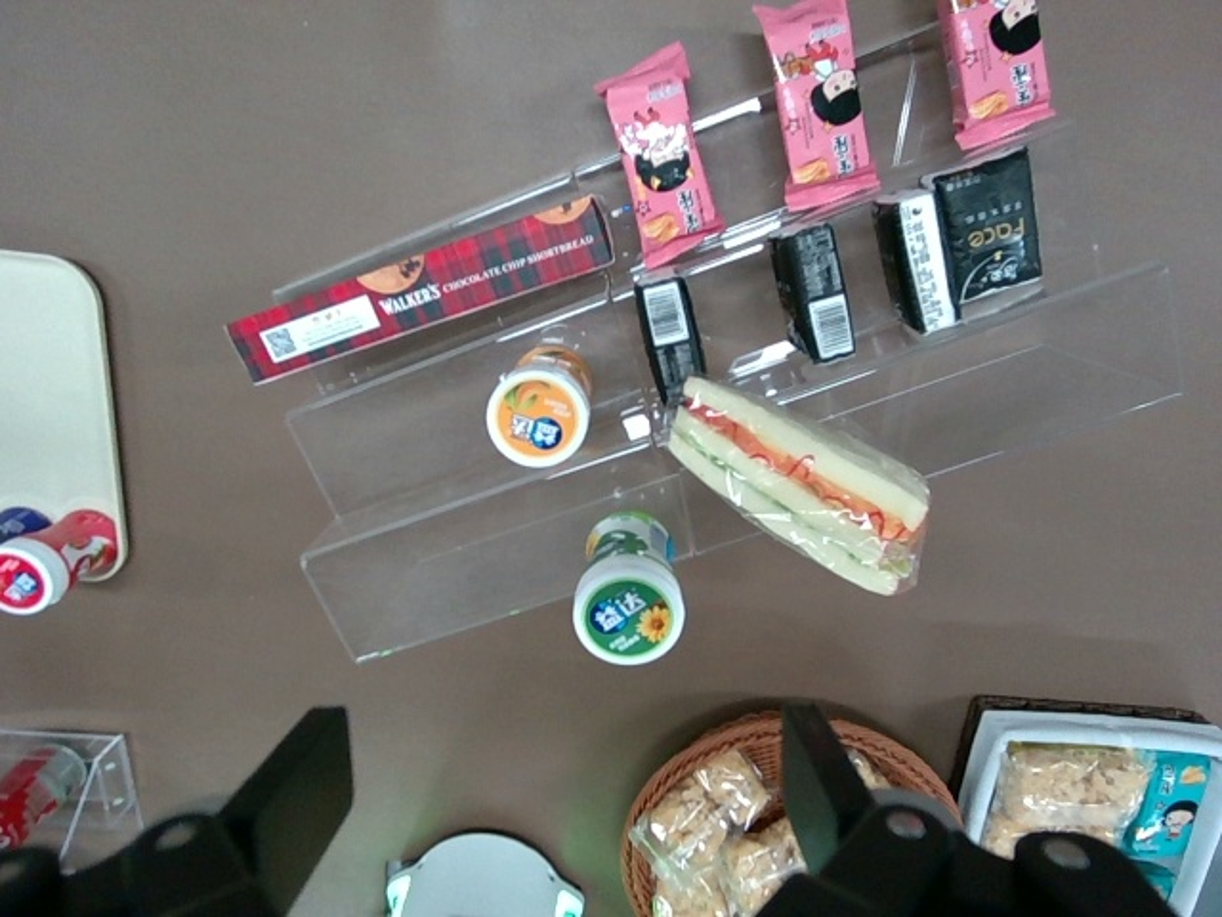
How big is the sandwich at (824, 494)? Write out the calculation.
Physical span ≈ 14.4 cm
Edge pixels: (677, 415), (919, 545)
Span in pixels = √((919 − 677)² + (545 − 415)²) = 275 px
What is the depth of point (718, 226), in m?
0.474
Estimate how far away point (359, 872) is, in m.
0.717
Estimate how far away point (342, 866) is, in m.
0.715
